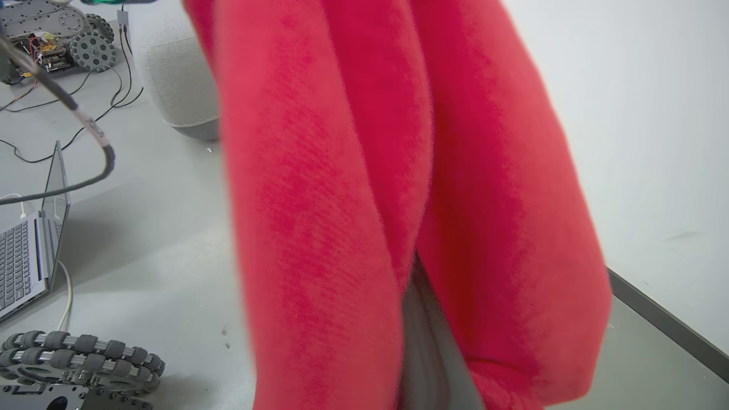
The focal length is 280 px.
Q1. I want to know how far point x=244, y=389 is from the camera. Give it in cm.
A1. 45.0 centimetres.

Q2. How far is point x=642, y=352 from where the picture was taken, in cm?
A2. 46.7 centimetres.

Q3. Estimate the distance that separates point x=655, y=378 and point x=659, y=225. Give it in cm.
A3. 26.4 centimetres.

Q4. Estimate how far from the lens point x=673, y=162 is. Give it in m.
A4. 0.357 metres.

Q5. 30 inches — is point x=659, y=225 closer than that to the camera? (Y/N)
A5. Y.

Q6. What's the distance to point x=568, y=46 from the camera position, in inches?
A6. 16.4 inches.

